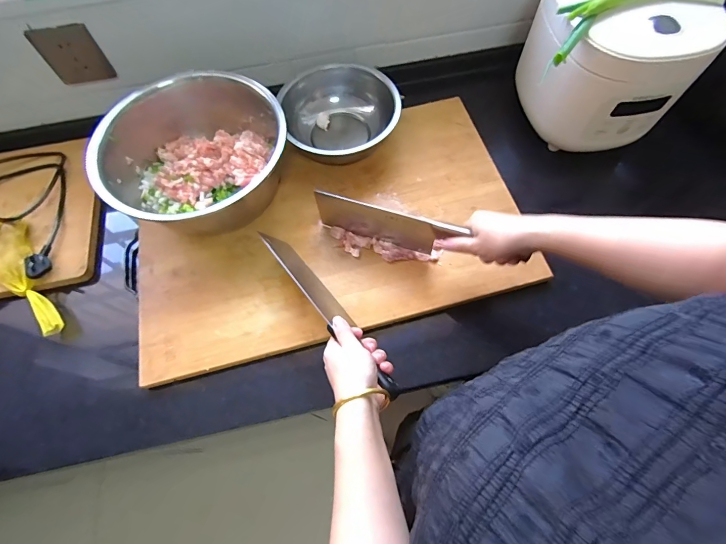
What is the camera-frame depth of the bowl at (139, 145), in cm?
57.3
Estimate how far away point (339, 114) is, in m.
0.61
